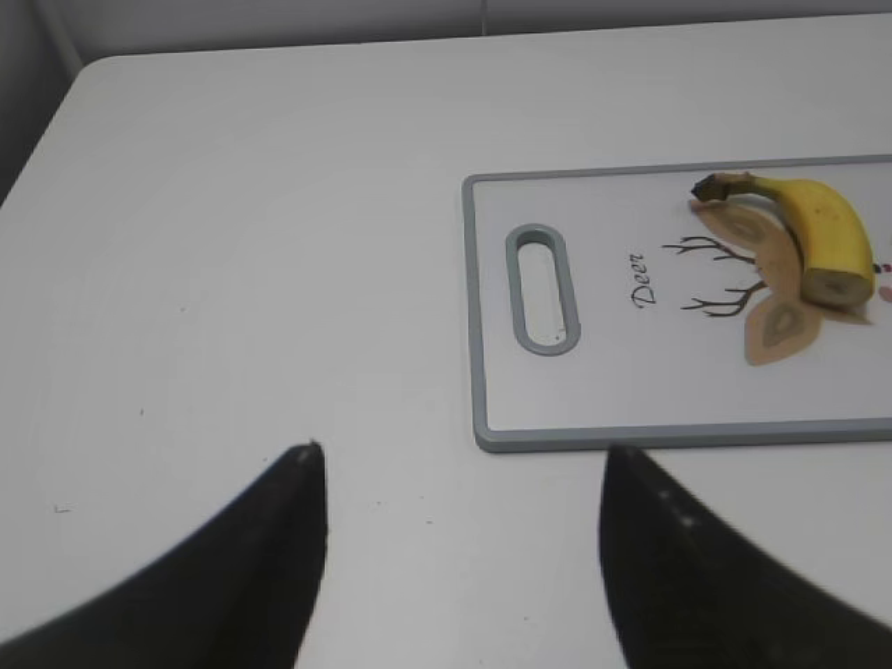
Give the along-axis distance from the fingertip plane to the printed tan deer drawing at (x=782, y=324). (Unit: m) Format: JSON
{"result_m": 0.283}

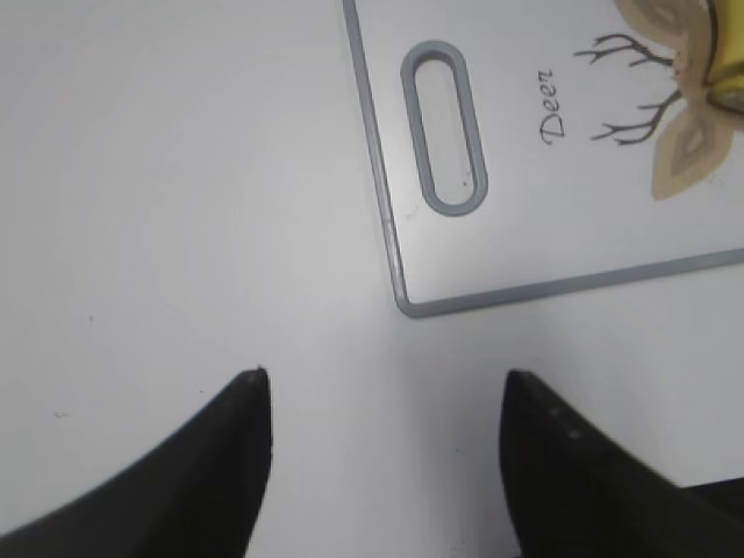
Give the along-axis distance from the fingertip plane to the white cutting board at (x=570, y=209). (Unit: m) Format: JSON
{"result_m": 0.230}

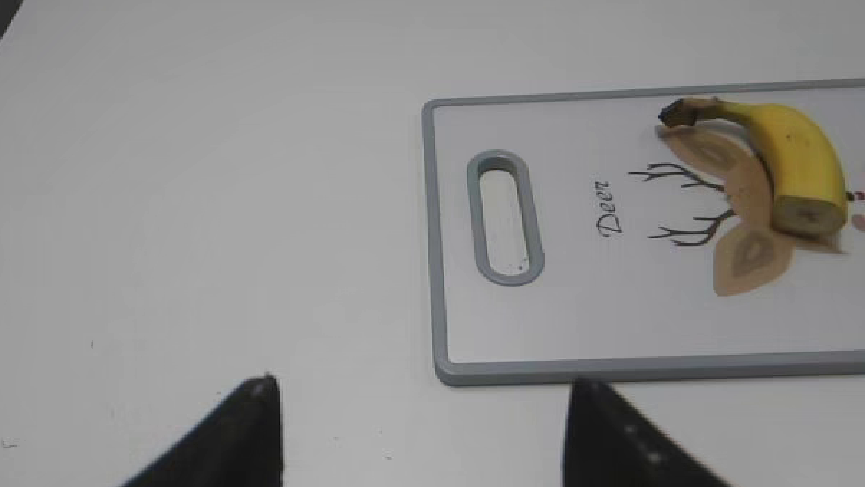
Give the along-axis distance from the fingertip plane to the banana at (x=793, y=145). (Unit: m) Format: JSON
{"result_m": 0.318}

